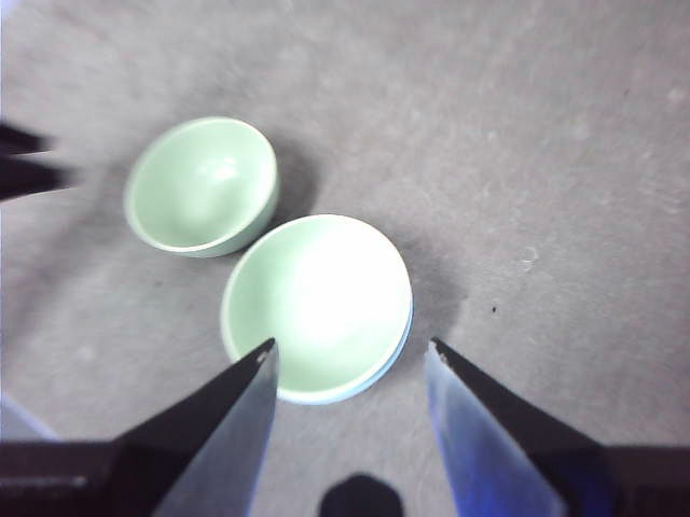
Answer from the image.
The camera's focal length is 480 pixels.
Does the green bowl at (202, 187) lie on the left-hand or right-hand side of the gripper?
Left
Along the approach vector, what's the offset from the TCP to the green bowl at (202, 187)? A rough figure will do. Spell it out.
Thirty-five centimetres
